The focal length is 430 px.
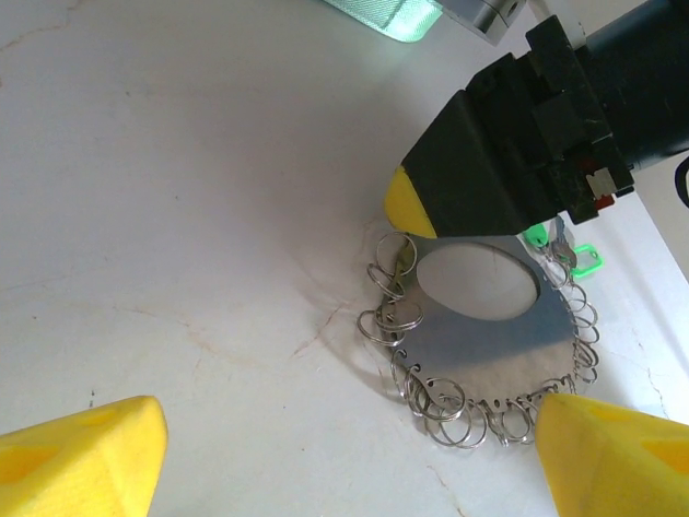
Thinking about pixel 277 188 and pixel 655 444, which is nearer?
pixel 655 444

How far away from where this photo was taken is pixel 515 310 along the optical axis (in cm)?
27.4

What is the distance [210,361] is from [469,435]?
0.134 meters

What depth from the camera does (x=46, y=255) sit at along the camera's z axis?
142 millimetres

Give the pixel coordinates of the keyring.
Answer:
[491, 344]

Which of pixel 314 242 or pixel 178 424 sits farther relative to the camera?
pixel 314 242

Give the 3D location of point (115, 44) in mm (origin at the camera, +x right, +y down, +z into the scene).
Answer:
(-100, -94, 186)

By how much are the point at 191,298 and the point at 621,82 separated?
171 mm

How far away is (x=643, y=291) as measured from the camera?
394 millimetres

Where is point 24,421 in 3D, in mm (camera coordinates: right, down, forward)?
(-93, 47, 123)

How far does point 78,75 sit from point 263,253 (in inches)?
4.05

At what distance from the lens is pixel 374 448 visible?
0.182 meters

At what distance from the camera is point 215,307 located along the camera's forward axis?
0.549 feet

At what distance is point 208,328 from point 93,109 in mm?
99

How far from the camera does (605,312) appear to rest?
0.339m

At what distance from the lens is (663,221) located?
1.740 feet

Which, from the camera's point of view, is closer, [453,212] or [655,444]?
[655,444]

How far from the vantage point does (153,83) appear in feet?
0.621
